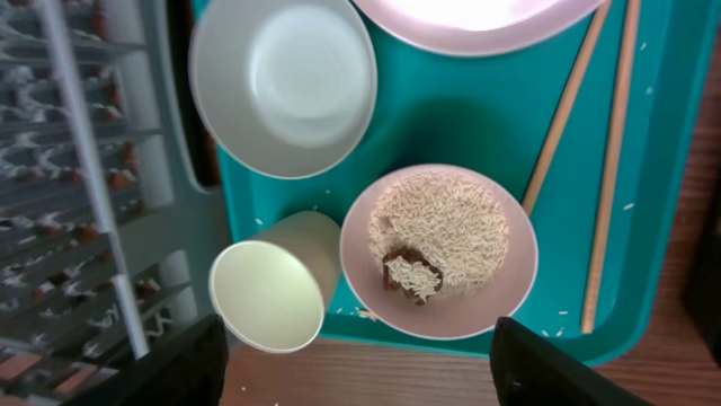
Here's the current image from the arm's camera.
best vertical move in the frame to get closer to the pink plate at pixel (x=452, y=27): up
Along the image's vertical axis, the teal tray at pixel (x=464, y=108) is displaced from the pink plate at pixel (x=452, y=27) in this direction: down.
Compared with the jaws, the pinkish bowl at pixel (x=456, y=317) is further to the right in the image.
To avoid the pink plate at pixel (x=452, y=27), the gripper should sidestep left.
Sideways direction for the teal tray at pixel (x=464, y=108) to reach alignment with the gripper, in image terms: left.
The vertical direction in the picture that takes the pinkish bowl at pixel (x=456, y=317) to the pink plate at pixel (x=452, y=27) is up.
